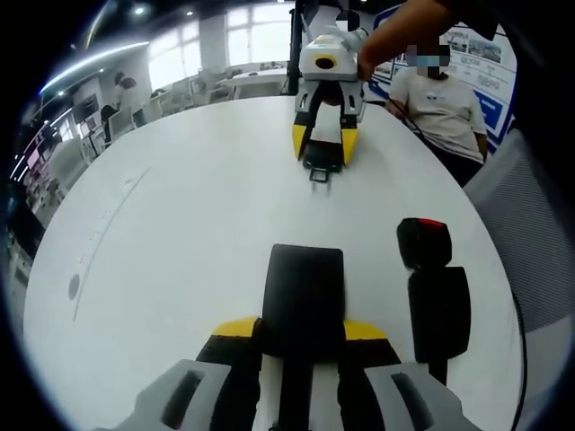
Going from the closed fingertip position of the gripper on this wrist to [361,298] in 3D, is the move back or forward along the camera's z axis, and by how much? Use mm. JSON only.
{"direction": "forward", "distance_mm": 20}

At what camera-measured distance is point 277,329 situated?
0.305ft

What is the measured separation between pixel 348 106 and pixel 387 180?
0.383 feet

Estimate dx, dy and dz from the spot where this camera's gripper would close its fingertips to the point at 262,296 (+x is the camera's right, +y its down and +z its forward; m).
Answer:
(-0.029, -0.008, 0.021)

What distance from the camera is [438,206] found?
205mm

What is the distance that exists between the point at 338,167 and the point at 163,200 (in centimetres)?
23.5

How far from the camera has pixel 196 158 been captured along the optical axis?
0.269 m

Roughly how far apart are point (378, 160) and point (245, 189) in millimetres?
206

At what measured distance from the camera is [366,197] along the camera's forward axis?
0.208m

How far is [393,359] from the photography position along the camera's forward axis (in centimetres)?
6.0

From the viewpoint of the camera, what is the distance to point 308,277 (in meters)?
0.107

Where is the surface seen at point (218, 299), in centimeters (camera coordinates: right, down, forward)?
(-6.1, 5.4, 13.4)

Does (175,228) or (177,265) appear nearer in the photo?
(177,265)

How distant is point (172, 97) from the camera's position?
2467mm

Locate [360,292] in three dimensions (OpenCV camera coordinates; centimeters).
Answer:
(5.1, 4.9, 13.9)

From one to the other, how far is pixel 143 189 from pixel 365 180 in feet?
1.085

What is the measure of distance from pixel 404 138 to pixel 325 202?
1.027 feet

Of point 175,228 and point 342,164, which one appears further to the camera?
point 342,164

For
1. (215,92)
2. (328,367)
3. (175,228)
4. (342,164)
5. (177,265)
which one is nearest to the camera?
(328,367)

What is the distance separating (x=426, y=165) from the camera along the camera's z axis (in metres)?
0.274

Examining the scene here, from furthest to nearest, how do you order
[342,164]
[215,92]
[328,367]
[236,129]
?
[215,92], [236,129], [342,164], [328,367]

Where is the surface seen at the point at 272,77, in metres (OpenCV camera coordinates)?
(-0.238, -1.545, 1.457)

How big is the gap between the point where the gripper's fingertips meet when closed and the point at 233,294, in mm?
57

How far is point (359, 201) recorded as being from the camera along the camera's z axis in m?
0.203

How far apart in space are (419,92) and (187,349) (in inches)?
45.85

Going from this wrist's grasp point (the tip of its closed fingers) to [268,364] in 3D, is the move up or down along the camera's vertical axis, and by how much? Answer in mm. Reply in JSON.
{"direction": "down", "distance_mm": 32}

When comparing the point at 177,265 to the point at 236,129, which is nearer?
the point at 177,265
